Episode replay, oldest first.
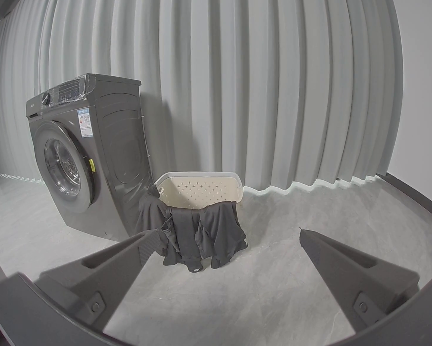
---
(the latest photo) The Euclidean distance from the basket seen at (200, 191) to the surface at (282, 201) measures six hundred thirty-nine millimetres.
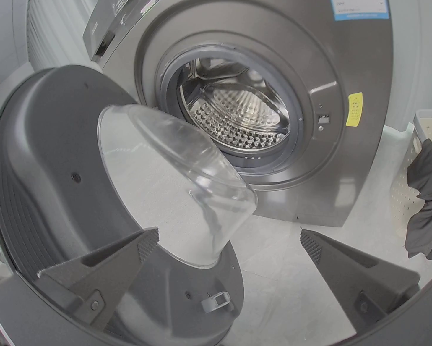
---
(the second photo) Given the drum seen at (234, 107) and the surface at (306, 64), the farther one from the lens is the drum seen at (234, 107).
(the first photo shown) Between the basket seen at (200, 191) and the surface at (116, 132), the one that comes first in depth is the surface at (116, 132).
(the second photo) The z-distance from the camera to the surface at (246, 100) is five hundred thirty-nine millimetres.
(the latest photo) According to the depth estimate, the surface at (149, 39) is two hundred one millimetres from the camera.
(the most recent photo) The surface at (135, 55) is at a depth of two hundred thirty-seven millimetres.
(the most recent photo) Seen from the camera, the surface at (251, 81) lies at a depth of four hundred sixty-five millimetres.
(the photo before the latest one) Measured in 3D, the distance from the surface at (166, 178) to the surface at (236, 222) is four hundred twelve millimetres.
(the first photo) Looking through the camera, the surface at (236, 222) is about five hundred fifty millimetres away.
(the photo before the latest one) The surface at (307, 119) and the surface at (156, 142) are one thousand one hundred thirteen millimetres apart.
